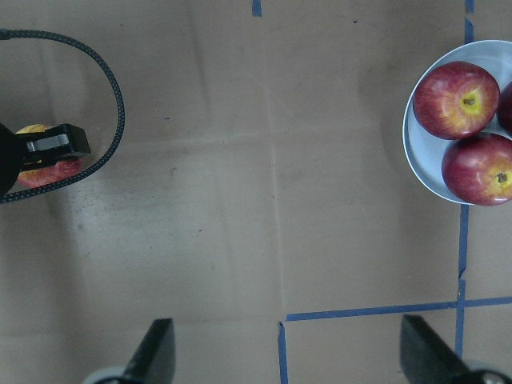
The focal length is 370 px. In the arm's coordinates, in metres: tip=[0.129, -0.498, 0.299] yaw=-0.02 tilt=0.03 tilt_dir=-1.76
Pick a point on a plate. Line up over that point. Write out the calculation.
Plate: at (424, 148)
Where the gripper would land: (269, 204)
Gap right in the image ≈ 0.183 m
Gap up in the image ≈ 0.064 m
Image right, in the arm's axes = (cos(yaw), sin(yaw)) = (cos(-0.02), sin(-0.02)) = (1.000, -0.020)
Image up, in the arm's axes = (-sin(yaw), cos(yaw)) = (0.020, 1.000)
Move = gap right × image right + gap up × image up = 0.183 × (1.000, -0.020) + 0.064 × (0.020, 1.000) = (0.184, 0.060) m
New position = tip + move = (0.129, -0.498) + (0.184, 0.060) = (0.313, -0.438) m
Length of the move = √(0.184² + 0.060²) = 0.194 m
Lined up before moving (within 0.02 m)? 0.194 ≥ 0.02, so no
